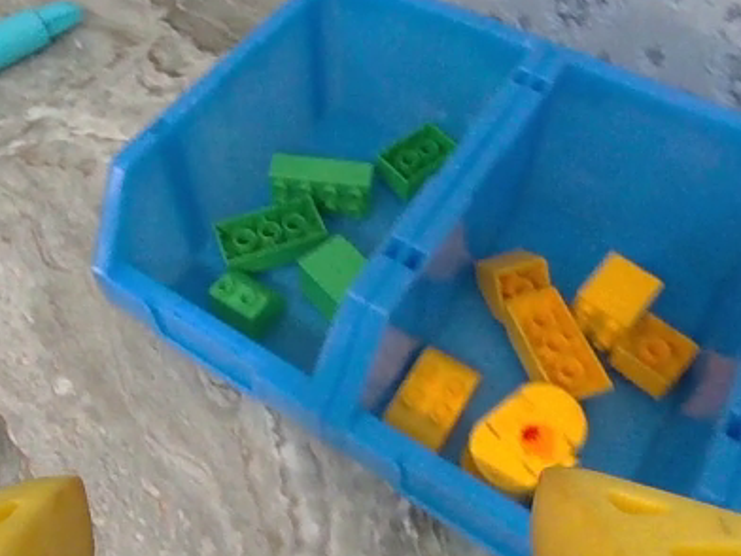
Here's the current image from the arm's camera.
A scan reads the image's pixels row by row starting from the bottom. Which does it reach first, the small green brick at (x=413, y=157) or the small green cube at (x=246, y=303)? the small green cube
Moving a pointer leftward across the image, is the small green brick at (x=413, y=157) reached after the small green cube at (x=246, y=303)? no
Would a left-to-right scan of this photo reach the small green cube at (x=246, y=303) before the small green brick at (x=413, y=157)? yes
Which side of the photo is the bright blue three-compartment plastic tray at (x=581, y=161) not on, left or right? left
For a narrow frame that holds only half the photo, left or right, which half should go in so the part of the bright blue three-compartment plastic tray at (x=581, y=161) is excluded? left
